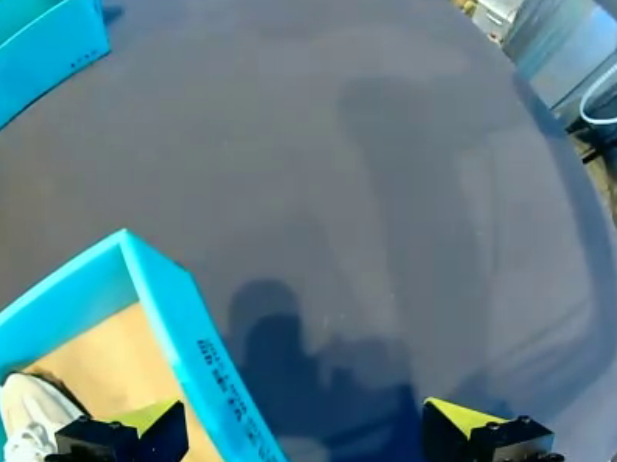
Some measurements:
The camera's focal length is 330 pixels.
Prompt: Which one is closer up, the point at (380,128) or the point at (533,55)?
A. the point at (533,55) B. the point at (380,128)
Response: B. the point at (380,128)

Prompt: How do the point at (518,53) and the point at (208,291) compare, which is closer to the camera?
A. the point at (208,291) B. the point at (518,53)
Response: A. the point at (208,291)

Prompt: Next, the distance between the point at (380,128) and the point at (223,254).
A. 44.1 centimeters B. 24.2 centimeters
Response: B. 24.2 centimeters

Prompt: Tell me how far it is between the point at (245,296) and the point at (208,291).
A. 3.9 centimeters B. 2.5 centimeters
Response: A. 3.9 centimeters

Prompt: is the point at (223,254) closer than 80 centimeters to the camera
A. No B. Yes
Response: B. Yes

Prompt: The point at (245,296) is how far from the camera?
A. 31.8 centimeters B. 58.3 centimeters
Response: A. 31.8 centimeters

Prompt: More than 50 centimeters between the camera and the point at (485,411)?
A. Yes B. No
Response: B. No

